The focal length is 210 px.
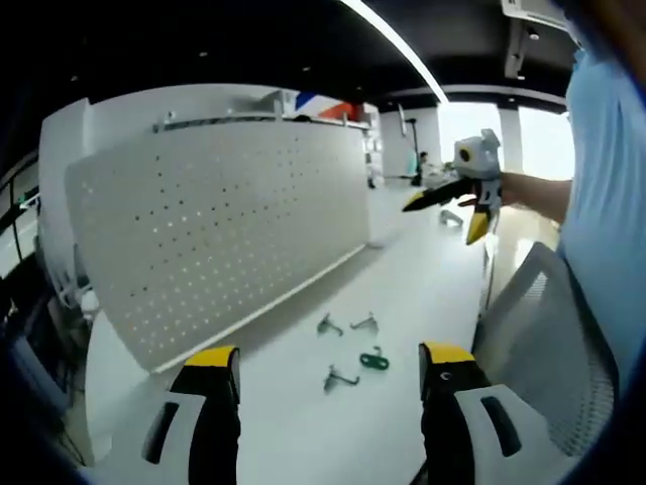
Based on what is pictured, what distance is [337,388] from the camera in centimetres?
24.4

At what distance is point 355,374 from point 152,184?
0.400 metres

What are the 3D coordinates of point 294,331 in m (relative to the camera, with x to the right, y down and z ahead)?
(-0.058, 0.151, 0.362)

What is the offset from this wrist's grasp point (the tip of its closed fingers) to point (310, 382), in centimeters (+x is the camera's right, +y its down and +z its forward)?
(-2.0, 13.9, 13.4)

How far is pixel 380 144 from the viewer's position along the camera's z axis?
4.512 meters

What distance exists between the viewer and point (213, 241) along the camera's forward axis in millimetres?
322

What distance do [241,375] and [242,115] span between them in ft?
8.800

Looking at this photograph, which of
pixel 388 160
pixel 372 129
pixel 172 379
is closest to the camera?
pixel 172 379

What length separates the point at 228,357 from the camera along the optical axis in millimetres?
85

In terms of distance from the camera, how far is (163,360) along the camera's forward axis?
25.6 cm

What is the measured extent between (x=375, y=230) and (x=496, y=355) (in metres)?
0.659

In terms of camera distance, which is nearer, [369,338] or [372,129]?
[369,338]

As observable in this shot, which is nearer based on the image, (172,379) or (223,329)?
(172,379)

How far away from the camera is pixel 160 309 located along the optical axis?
0.258 m

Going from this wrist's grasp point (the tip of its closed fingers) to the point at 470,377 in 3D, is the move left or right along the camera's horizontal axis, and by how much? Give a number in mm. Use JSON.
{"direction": "right", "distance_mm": 63}

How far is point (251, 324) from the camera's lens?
386mm

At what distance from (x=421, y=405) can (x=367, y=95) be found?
204.36 inches

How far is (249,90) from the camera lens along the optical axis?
95.31 inches

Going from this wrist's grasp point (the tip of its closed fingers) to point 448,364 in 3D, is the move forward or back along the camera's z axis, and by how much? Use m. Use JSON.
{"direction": "back", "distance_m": 0.048}

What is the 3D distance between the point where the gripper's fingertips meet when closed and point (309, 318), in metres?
0.283

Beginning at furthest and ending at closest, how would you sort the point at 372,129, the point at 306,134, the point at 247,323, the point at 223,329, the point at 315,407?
the point at 372,129, the point at 306,134, the point at 247,323, the point at 223,329, the point at 315,407

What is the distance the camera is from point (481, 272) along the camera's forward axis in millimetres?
443

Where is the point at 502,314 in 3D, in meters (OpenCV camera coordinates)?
(0.278, 0.106, 0.242)

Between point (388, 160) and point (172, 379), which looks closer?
point (172, 379)

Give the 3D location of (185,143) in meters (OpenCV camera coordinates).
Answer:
(-0.217, -0.159, 0.249)

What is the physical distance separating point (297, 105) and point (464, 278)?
377.1 cm

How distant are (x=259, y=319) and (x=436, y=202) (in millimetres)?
404
